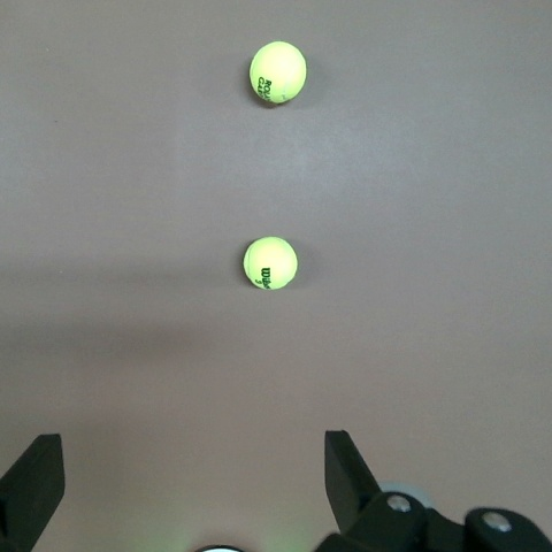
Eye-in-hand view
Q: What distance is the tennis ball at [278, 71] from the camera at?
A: 51.3 cm.
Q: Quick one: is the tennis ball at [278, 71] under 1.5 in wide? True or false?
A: false
